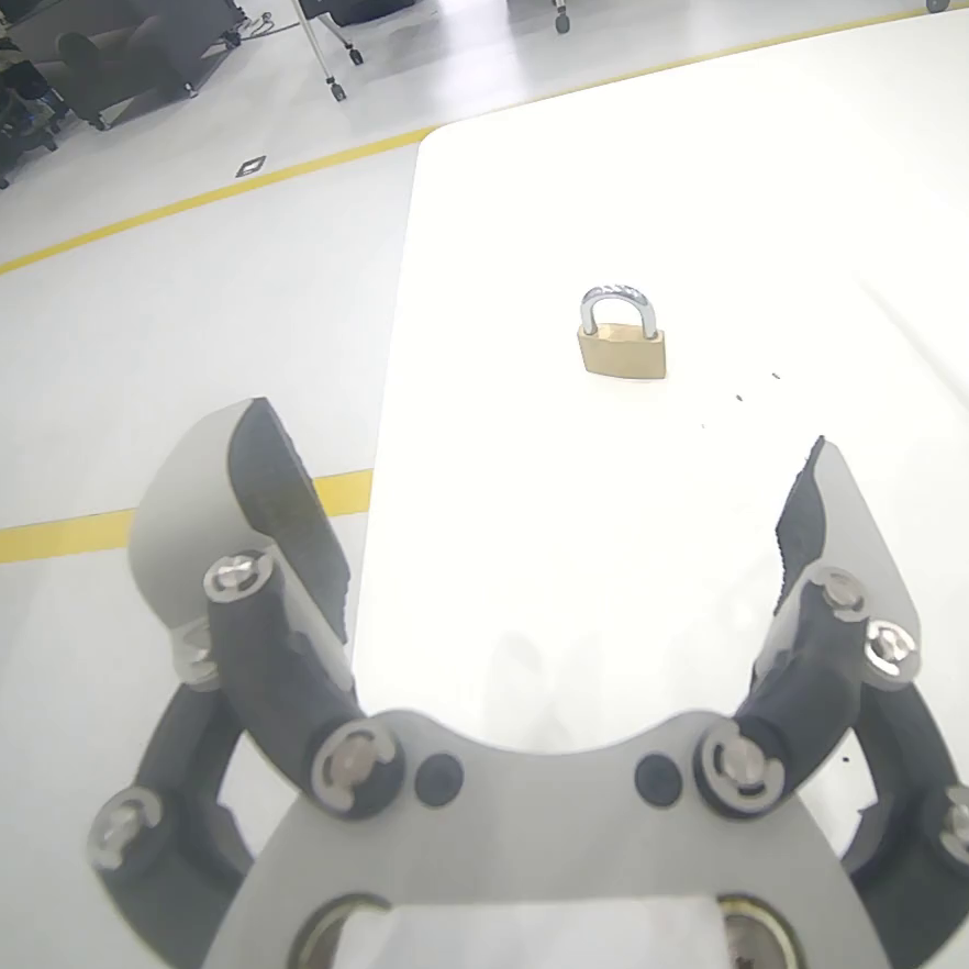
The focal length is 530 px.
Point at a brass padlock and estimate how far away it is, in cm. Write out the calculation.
Position in the image: (615, 348)
Edge pixels: (578, 332), (661, 332)
Apparent span = 661 - 578 = 83 px
Actual span ≈ 4.2 cm
Depth = focal length × actual span / apparent span = 530 × 4.2 / 83 = 26.8 cm
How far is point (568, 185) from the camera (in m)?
0.39
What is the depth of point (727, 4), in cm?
194.2
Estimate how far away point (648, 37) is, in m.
1.91
